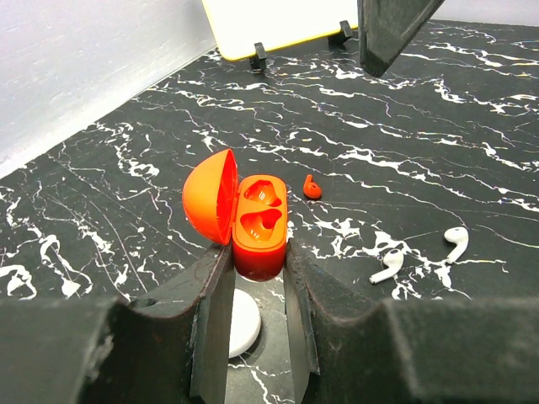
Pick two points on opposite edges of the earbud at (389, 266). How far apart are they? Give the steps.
Actual size ≈ 3.0 cm
Opposite edges: (379, 282), (400, 251)
Apparent size = √((400 − 379)² + (282 − 251)²) = 37 px
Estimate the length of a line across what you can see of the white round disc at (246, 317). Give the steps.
Actual size ≈ 4.1 cm
Opposite edges: (243, 353), (248, 294)
Apparent size = √((248 − 243)² + (353 − 294)²) = 59 px
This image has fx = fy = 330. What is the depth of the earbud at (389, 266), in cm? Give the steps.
Distance = focal length × actual size / apparent size = 330 × 3.0 / 37 = 26.8 cm
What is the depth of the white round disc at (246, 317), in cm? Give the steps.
Distance = focal length × actual size / apparent size = 330 × 4.1 / 59 = 22.9 cm
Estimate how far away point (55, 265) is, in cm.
31.5
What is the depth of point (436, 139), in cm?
35.5
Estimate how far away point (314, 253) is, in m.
0.279
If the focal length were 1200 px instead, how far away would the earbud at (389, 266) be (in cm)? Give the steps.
Distance = focal length × actual size / apparent size = 1200 × 3.0 / 37 = 97.3 cm
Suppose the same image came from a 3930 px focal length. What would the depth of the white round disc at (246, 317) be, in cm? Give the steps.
Distance = focal length × actual size / apparent size = 3930 × 4.1 / 59 = 273.1 cm
